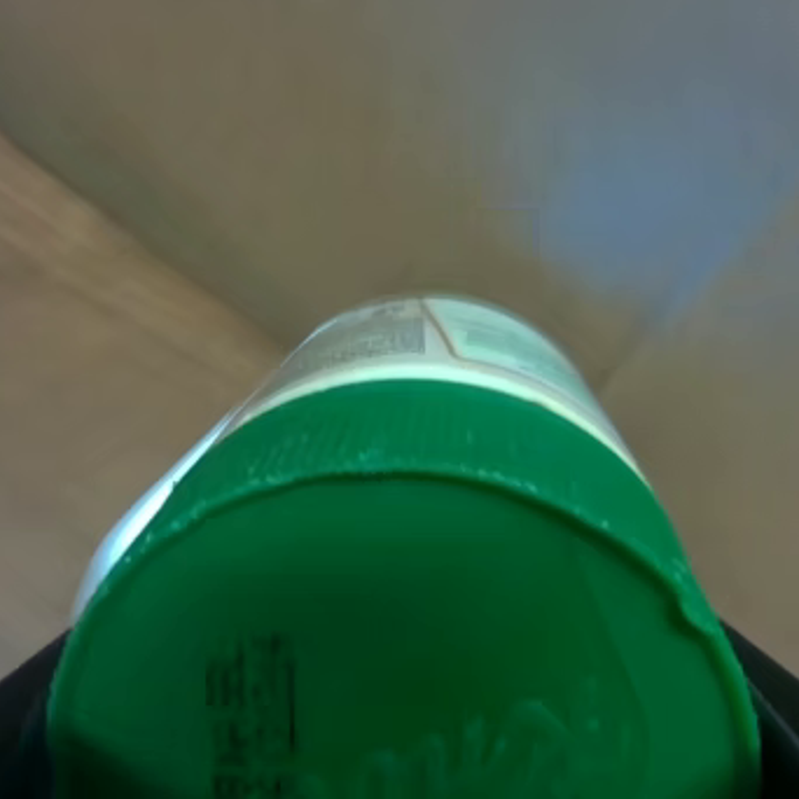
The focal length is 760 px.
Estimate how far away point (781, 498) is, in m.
0.274
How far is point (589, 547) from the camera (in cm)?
6.2
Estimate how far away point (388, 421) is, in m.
0.070
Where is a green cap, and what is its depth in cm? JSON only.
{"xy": [395, 620], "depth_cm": 6.3}
